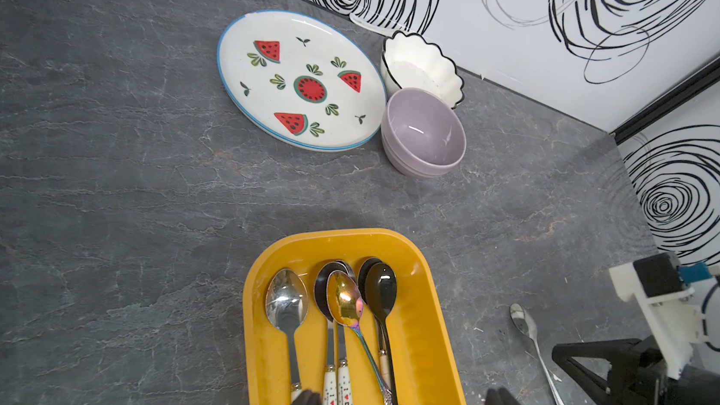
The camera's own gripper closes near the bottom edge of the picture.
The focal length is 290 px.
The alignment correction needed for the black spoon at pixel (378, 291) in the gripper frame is 2.6 centimeters to the left and 9.5 centimeters down.
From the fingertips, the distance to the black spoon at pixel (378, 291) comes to 20.8 centimeters.
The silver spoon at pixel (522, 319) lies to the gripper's right.
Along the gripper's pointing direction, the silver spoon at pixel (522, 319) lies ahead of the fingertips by 25.0 centimeters.
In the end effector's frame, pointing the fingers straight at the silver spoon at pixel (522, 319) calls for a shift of 16.7 centimeters to the right and 19.0 centimeters down.
